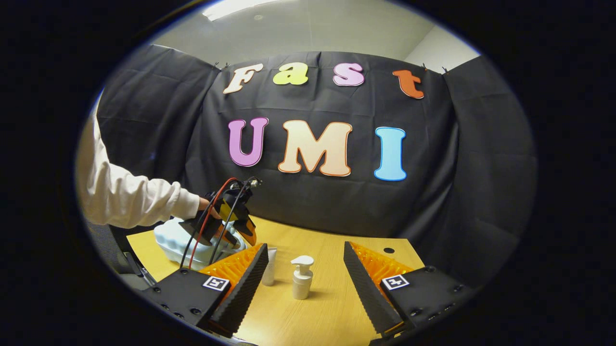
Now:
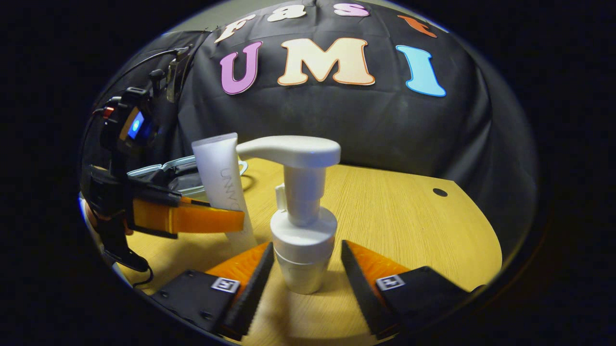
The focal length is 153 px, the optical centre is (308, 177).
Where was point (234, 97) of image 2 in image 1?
[240, 168]
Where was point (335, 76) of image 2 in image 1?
[321, 168]
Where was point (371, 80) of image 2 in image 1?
[348, 172]
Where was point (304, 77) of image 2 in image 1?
[298, 166]
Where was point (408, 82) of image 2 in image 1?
[376, 171]
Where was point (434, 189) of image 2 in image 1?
[385, 248]
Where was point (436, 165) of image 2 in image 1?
[393, 228]
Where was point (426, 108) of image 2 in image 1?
[387, 192]
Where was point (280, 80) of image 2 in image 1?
[280, 167]
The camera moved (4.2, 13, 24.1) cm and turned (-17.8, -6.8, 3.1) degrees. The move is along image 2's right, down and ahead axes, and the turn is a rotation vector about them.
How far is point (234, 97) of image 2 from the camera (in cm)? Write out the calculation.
Same point in image 1: (240, 168)
Lens distortion: too large to triangulate
Depth ≈ 54.1 cm
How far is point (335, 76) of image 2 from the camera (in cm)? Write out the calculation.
Same point in image 1: (321, 168)
Lens distortion: too large to triangulate
Depth ≈ 41.9 cm
